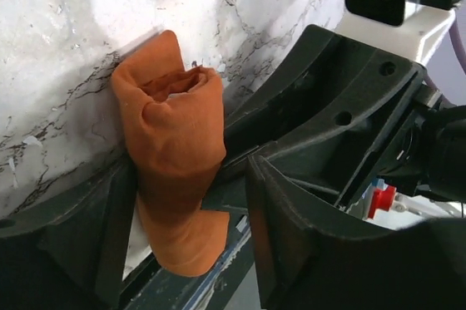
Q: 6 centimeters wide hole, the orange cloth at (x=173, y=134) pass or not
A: yes
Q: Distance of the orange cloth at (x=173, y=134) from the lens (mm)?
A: Somewhere near 126 millimeters.
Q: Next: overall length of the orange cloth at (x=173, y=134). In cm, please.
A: I'd say 12.2 centimeters.
